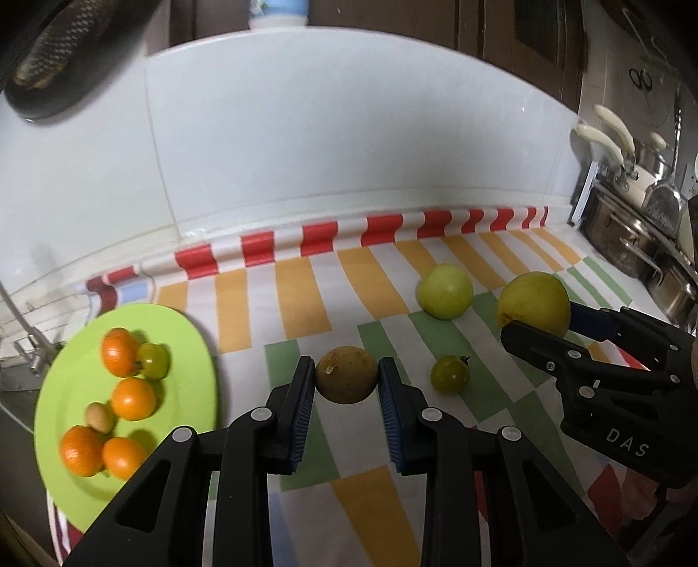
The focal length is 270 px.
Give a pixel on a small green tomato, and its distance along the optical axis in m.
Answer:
(450, 374), 0.169 m

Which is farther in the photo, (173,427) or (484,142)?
(484,142)

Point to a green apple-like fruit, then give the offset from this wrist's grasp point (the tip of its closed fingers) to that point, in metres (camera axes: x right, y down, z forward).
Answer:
[444, 292], offset (0.083, -0.039, 0.084)

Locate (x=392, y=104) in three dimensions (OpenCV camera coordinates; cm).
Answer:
(4.8, -20.1, 22.4)

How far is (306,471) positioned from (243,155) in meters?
0.268

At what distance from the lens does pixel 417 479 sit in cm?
13.4

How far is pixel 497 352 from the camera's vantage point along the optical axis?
205 millimetres

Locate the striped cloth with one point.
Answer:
(305,296)

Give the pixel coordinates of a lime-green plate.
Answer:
(65, 392)

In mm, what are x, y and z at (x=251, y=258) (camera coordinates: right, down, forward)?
(-103, -41, 277)

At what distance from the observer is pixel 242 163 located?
0.739 ft

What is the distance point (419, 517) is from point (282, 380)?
13.5 cm

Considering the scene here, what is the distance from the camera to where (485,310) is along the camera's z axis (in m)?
0.242

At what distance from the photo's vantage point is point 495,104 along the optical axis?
9.52 inches

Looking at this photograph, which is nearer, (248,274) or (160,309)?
(160,309)

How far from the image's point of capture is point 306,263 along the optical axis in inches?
11.27

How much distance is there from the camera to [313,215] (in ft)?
0.922

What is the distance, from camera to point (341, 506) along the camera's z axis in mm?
123

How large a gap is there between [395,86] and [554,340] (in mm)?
266

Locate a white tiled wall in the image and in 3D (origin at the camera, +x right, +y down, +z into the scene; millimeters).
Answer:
[349, 153], at (3, -150, 253)

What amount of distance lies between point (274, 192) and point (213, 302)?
0.129m

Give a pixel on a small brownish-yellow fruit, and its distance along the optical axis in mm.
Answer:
[347,380], 108 mm

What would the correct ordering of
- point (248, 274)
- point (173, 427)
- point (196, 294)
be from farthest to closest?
point (248, 274) > point (196, 294) > point (173, 427)
